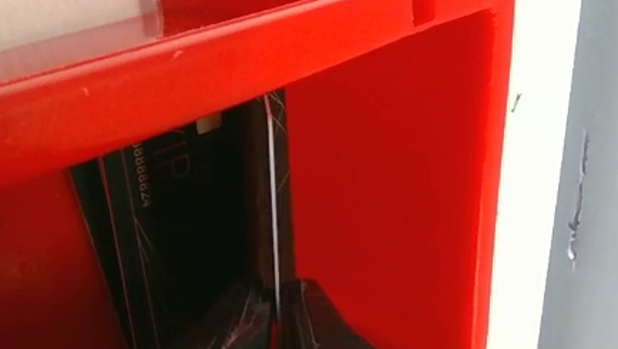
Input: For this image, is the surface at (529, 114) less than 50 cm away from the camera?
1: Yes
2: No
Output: 1
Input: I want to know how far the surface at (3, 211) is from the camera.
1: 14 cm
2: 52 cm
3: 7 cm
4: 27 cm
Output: 1
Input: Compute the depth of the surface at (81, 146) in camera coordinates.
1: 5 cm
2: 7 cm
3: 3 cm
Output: 2
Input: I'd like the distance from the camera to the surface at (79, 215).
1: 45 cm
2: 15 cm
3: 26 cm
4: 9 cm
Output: 2
